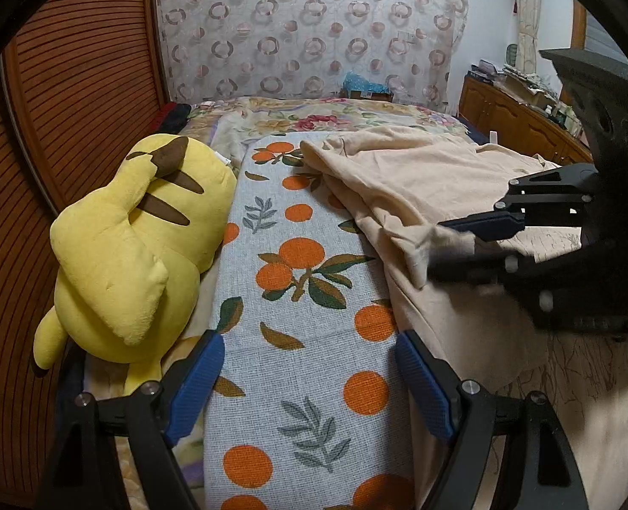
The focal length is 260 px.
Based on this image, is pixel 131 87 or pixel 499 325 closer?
pixel 499 325

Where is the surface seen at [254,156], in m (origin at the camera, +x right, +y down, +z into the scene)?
(-0.056, -0.094, 0.233)

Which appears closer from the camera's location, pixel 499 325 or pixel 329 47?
pixel 499 325

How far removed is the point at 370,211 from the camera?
0.550 ft

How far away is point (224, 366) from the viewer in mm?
110

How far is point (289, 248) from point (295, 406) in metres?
0.09

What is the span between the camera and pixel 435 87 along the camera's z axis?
163.7 cm

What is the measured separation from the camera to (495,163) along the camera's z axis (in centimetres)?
25.1

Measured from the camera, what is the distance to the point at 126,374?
29.3 cm

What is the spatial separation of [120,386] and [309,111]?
3.864 feet

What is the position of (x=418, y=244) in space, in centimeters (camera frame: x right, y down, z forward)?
(5.3, -0.6, 12.7)

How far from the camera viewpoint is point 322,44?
141.4 cm

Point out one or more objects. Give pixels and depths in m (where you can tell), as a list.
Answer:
- beige garment [398, 186]
- wooden cabinet [517, 114]
- slatted wooden wardrobe [79, 109]
- floral bedspread [313, 118]: 1.002 m
- yellow plush toy [143, 246]: 0.273 m
- ring-patterned headboard cover [313, 37]

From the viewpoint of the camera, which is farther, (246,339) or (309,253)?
(309,253)

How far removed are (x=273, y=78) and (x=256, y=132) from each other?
42.98 inches

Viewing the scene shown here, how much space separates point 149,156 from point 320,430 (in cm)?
37.9

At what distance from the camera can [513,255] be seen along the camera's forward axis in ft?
0.33

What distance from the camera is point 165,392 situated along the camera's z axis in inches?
2.64
